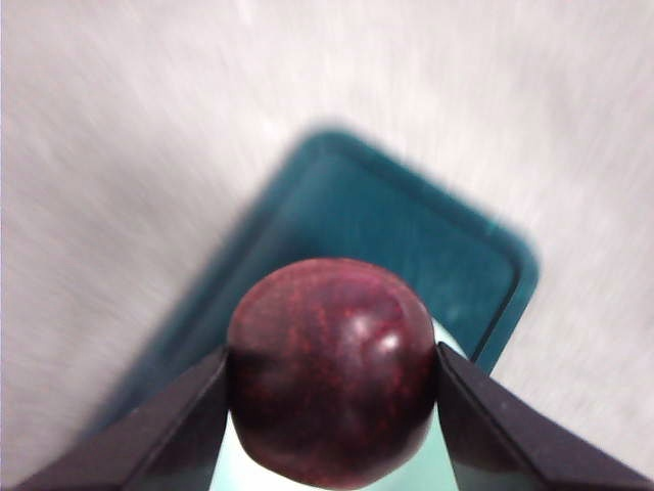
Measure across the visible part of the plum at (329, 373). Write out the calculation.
Actual span ≈ 4.8 cm
Edge pixels: (228, 371), (432, 376)
Span in pixels = √((432 − 228)² + (376 − 371)²) = 204 px
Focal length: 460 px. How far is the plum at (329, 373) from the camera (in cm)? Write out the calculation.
Distance = focal length × actual span ÷ span in pixels = 460 × 4.8 ÷ 204 = 10.8 cm
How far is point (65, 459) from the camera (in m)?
0.074
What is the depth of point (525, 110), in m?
0.307
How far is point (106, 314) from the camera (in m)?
0.263
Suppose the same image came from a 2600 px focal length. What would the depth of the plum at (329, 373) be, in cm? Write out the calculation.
Distance = focal length × actual span ÷ span in pixels = 2600 × 4.8 ÷ 204 = 61.2 cm
